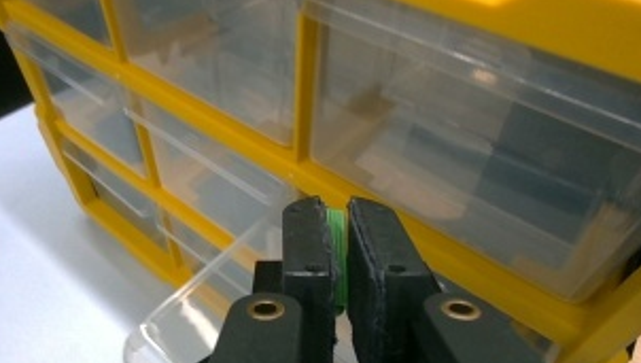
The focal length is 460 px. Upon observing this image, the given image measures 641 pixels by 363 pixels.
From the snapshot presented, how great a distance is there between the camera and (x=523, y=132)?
0.430 feet

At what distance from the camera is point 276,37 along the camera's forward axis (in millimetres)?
168

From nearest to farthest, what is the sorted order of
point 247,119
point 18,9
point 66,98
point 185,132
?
point 247,119, point 185,132, point 18,9, point 66,98

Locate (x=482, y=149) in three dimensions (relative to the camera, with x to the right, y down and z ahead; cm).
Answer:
(4.9, -0.9, 14.2)

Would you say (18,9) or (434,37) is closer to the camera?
(434,37)

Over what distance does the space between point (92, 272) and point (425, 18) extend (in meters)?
0.379

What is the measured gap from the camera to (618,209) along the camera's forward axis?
4.98 inches

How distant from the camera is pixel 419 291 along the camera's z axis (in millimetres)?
79

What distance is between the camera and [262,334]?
6.4 cm

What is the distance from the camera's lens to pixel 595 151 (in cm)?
12.2

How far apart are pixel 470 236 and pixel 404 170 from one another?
32mm

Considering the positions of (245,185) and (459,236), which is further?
(245,185)

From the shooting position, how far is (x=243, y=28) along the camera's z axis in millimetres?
177

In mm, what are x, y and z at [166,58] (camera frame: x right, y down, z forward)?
(-74, -59, 220)

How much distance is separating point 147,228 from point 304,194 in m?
0.230

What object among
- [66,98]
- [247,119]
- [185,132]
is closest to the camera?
[247,119]

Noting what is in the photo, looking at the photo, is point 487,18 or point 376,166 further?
point 376,166

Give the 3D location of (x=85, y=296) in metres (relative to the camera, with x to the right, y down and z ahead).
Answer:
(-0.200, 0.098, 0.377)

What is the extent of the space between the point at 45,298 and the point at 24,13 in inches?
9.01

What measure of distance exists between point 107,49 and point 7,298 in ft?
0.847

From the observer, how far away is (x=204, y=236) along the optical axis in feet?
0.956

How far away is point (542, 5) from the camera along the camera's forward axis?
9.7 centimetres

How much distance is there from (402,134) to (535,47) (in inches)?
2.38
